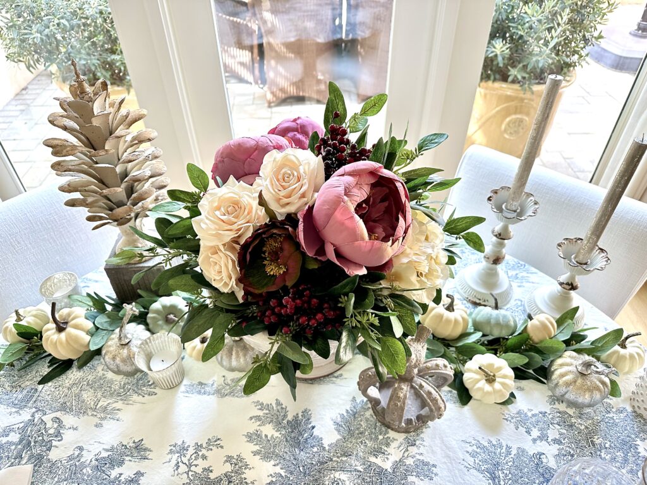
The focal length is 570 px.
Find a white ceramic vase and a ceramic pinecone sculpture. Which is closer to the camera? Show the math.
White ceramic vase: at (318, 360), depth ≈ 79.4 cm
Ceramic pinecone sculpture: at (106, 158), depth ≈ 87.9 cm
Depths: 79.4 < 87.9
Closer to the camera: white ceramic vase
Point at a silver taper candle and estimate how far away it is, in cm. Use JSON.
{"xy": [534, 141], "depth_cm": 87.6}
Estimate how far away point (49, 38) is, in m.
1.31
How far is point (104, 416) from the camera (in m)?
0.83
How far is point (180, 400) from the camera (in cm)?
84.8
